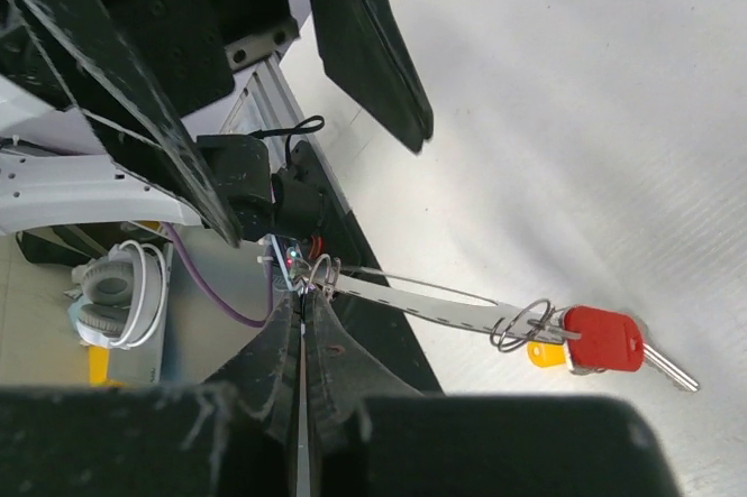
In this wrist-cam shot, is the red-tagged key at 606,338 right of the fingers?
yes
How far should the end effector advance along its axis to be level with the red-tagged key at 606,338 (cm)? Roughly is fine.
~5 cm
